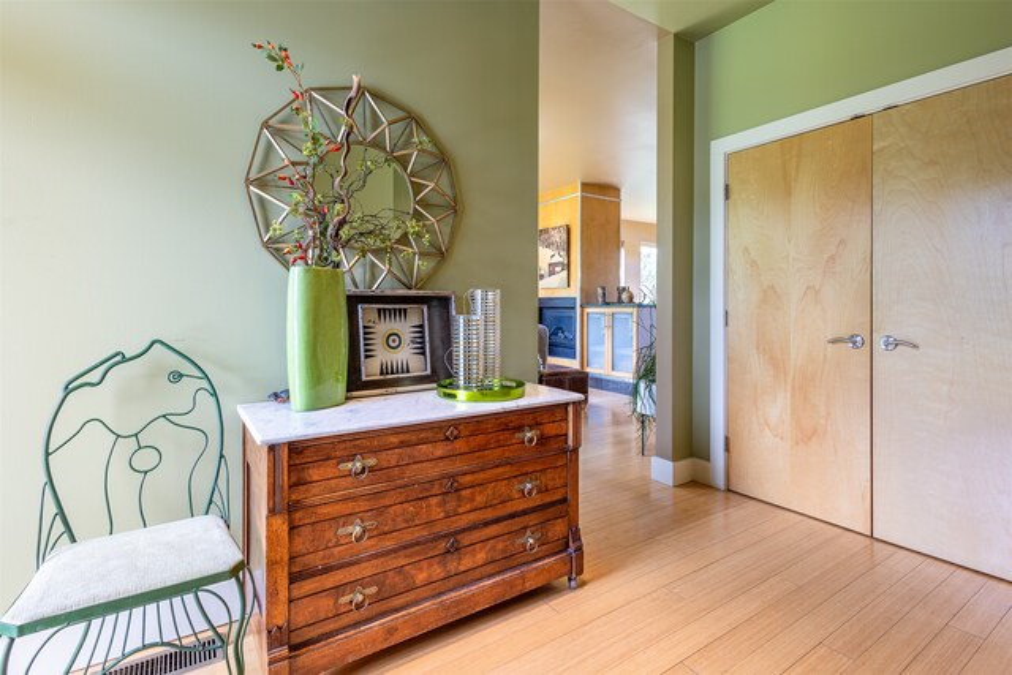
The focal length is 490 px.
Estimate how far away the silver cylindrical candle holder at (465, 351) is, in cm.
197.6
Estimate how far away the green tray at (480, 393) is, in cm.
181.8
